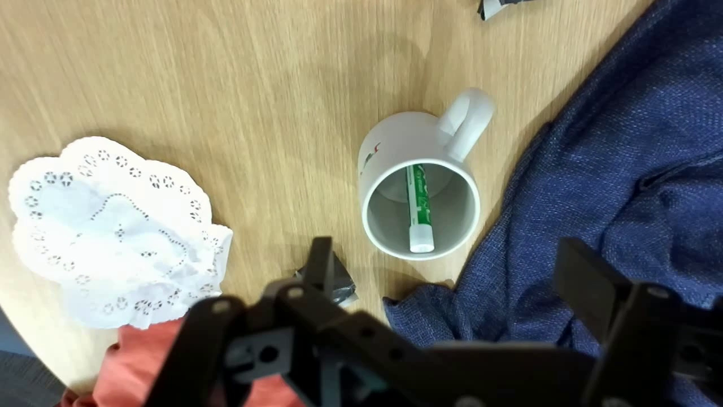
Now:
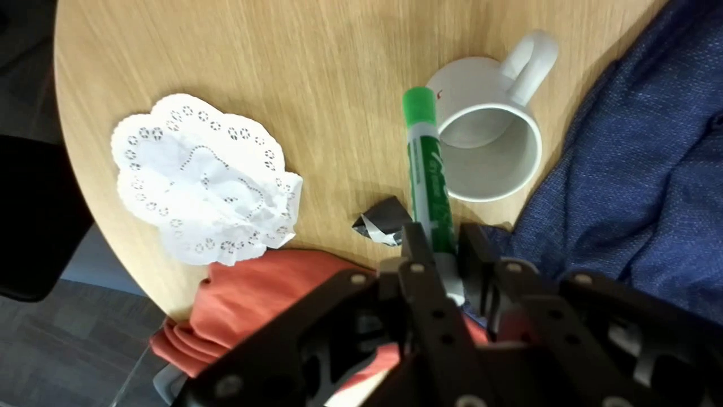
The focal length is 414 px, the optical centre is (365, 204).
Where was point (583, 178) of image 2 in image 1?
[523, 236]
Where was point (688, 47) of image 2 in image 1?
[613, 113]
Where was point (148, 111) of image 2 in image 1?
[56, 153]
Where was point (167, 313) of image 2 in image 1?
[67, 385]
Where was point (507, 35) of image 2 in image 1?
[445, 93]
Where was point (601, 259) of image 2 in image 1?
[543, 319]
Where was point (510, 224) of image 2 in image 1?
[453, 281]
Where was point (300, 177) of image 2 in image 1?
[230, 230]
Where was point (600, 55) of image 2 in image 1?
[533, 117]
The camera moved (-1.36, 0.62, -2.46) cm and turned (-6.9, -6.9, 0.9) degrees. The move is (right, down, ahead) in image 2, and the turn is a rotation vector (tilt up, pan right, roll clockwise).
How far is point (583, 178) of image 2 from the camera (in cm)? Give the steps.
In image 1: (523, 236)
Lens distortion: small
With the camera's turn undone = (523, 236) rotated by (6.9, 6.9, -0.9) degrees = (583, 183)
Shift in y = 183 - 178 = 5 px, too small to triangulate
Estimated depth ≈ 41.7 cm
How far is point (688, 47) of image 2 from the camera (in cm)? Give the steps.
In image 1: (613, 113)
Lens distortion: small
With the camera's turn undone = (613, 113) rotated by (6.9, 6.9, -0.9) degrees = (696, 43)
Shift in x = 696 - 688 = 8 px, too small to triangulate
Estimated depth ≈ 33.8 cm
